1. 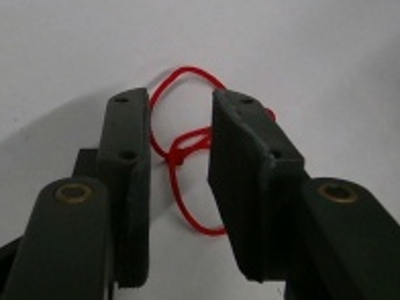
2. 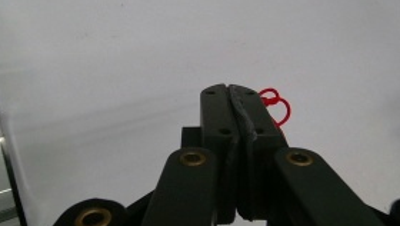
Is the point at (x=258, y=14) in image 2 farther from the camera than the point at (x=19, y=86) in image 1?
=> yes
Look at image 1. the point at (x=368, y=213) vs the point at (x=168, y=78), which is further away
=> the point at (x=168, y=78)
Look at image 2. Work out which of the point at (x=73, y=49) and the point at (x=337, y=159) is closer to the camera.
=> the point at (x=73, y=49)
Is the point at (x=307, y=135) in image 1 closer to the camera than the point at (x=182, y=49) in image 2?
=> yes
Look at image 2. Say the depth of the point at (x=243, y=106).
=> 0.099 meters
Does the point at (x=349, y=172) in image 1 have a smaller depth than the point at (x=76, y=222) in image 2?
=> no
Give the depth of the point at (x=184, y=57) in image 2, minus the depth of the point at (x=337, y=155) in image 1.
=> 0.080 meters
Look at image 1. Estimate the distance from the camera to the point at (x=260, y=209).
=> 0.074 meters
